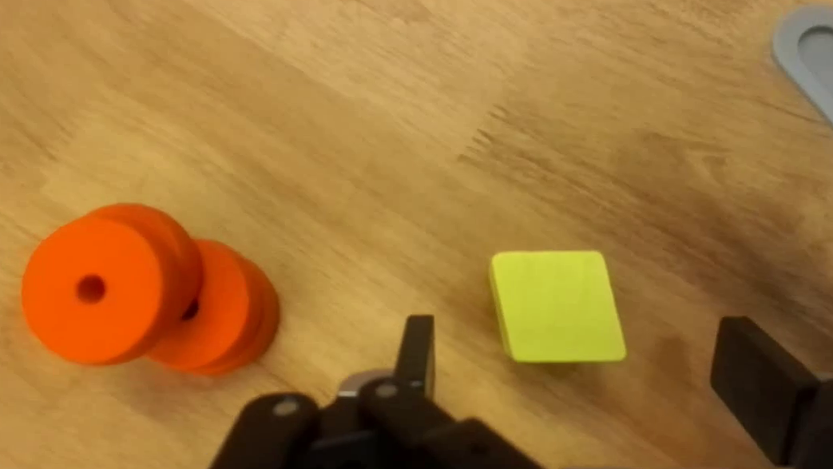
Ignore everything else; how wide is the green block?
That'd be about 3.0 cm.
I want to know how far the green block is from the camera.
14.7 cm from the camera.
